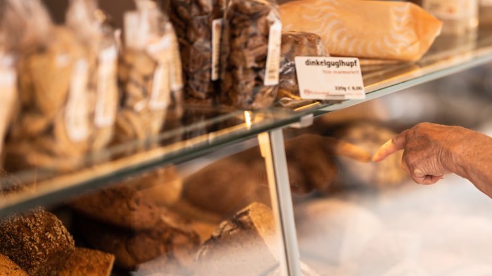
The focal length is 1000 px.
How long do you think the bread label tag near (77, 104) is? Use a full sentence.
Physically, the bread label tag near (77, 104) is about 0.10 metres in length.
Give an estimate of the distance between the flour-dusted bread near (239, 251) and the bread label tag near (77, 104). Use a full sentence.
The 3D distance between the flour-dusted bread near (239, 251) and the bread label tag near (77, 104) comes to 0.48 metres.
